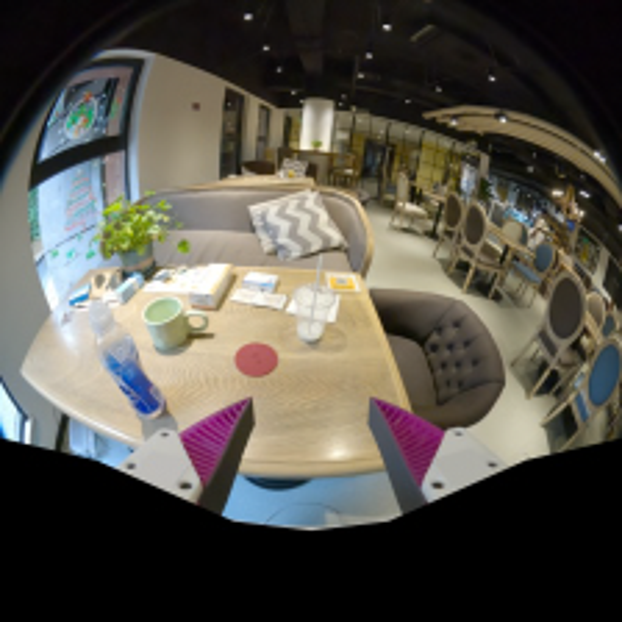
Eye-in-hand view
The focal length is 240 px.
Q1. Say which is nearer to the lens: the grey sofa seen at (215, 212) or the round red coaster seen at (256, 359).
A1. the round red coaster

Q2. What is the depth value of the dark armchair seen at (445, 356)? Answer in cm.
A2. 80.3 cm

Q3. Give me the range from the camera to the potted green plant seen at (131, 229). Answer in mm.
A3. 556 mm

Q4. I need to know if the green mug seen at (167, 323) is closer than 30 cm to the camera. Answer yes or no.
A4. no

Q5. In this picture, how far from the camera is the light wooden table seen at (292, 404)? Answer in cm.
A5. 41.1 cm

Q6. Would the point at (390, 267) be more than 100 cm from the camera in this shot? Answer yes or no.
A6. yes

